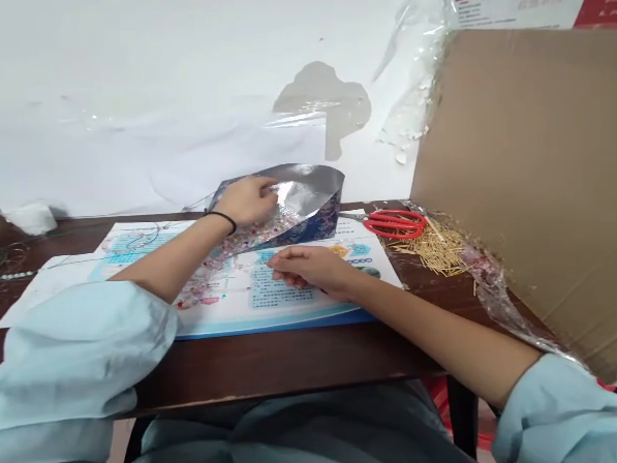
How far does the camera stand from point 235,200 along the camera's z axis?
415 mm

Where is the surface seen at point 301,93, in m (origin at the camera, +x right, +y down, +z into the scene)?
(-0.009, -0.261, 0.463)

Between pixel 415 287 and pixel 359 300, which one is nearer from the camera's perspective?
pixel 359 300

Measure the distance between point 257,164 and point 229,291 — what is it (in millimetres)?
264

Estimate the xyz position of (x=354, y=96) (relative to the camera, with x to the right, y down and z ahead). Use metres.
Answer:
(0.068, -0.264, 0.472)

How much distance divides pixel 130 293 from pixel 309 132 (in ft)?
1.248

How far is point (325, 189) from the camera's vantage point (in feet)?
1.854

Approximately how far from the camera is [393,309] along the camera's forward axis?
32.8 centimetres

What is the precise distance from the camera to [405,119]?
0.507 m

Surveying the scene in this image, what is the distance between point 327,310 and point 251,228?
0.728 ft

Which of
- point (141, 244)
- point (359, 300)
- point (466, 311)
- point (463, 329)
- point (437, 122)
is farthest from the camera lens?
point (141, 244)

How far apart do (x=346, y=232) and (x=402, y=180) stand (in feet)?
0.591

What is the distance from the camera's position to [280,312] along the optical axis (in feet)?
1.291

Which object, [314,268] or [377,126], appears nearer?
[314,268]

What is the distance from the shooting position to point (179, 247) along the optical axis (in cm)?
34.0

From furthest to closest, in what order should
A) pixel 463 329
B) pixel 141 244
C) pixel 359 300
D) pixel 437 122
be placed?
pixel 141 244 → pixel 437 122 → pixel 359 300 → pixel 463 329

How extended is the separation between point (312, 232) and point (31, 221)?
0.435m

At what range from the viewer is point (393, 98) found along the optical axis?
18.75 inches

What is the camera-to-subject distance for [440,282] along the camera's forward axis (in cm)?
42.8

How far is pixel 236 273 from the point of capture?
1.489 feet

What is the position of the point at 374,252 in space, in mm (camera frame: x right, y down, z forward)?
(99, 41, 487)

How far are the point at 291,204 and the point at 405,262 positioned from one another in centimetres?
23.3

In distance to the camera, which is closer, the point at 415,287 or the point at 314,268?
the point at 314,268
